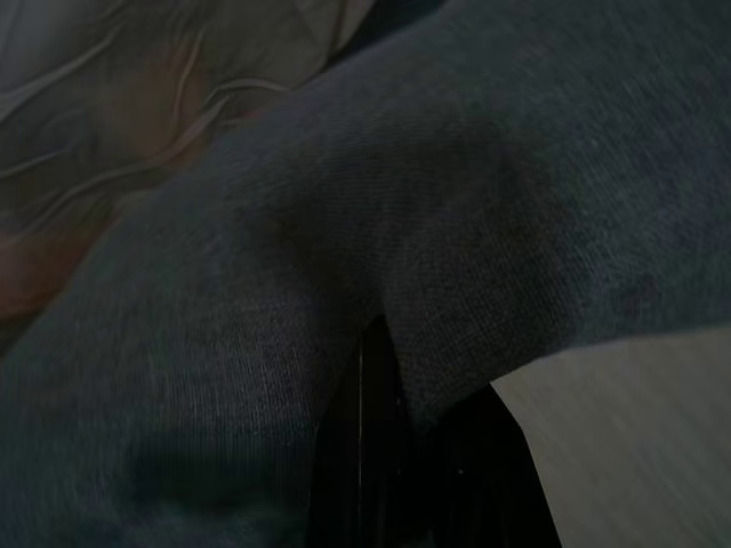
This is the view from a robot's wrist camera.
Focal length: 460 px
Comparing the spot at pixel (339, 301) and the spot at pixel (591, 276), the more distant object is the spot at pixel (339, 301).
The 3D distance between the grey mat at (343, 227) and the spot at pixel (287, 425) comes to 46mm.
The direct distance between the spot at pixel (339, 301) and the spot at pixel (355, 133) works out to 48mm.
